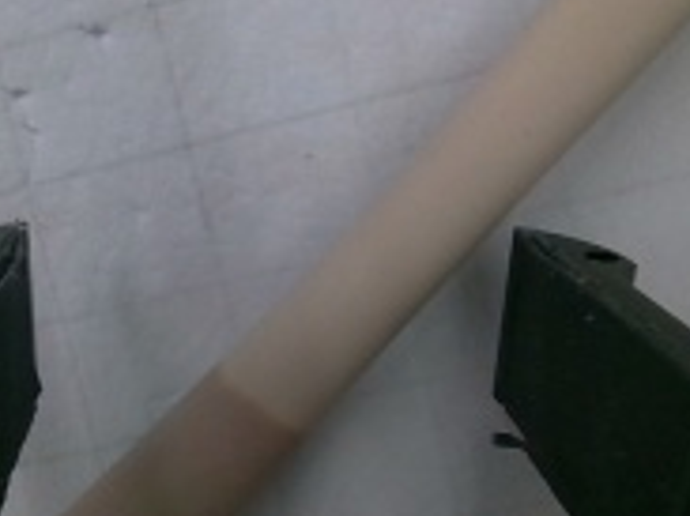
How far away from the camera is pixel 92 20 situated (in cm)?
11.1

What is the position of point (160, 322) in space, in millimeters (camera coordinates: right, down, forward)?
(-27, 9, 117)

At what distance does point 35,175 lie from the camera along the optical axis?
0.113 meters

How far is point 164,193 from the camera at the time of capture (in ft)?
0.376

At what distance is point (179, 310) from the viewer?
11.7 centimetres

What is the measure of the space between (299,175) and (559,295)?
4.3 centimetres

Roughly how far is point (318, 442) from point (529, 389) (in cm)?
3.8

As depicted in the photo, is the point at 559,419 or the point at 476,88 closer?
the point at 559,419

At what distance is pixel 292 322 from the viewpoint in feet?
0.345

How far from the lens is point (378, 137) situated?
0.117 meters

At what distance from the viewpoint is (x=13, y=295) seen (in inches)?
3.30

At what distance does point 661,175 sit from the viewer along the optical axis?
120 millimetres

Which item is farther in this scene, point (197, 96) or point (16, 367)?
point (197, 96)

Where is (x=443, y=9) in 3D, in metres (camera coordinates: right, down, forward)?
(0.013, -0.034, 0.116)

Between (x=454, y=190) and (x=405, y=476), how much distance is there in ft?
0.141

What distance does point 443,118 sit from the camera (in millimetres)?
117

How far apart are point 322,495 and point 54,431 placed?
40 mm

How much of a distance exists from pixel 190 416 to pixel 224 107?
0.043 meters

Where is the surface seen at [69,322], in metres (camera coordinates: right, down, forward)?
(-0.040, 0.009, 0.115)

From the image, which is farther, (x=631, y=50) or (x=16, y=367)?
(x=631, y=50)
